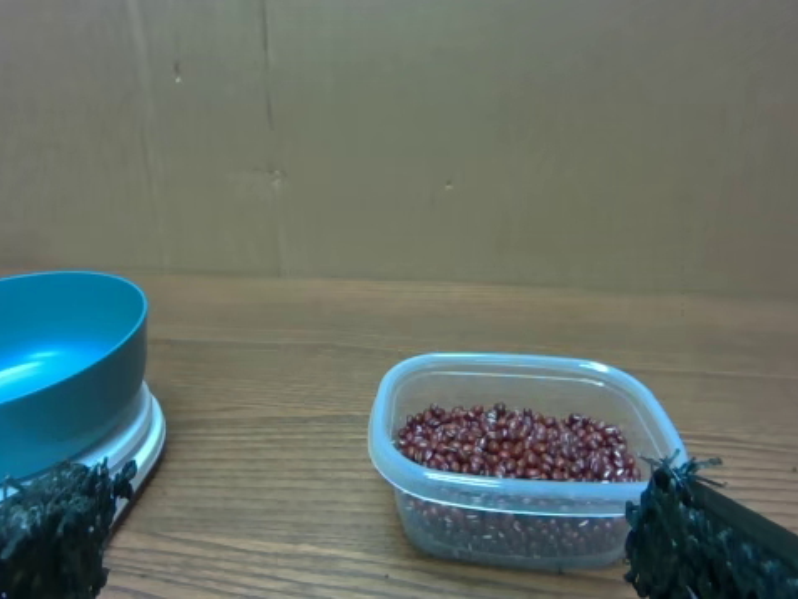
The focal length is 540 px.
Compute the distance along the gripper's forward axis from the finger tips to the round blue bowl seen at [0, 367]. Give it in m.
0.248 metres.
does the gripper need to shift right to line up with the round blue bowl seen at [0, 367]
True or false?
False.
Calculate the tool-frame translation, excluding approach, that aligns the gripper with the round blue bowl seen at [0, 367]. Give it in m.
0.268 metres left, 0.132 metres down.
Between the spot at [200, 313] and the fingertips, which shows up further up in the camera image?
The spot at [200, 313].
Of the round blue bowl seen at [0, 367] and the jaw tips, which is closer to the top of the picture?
The round blue bowl seen at [0, 367].
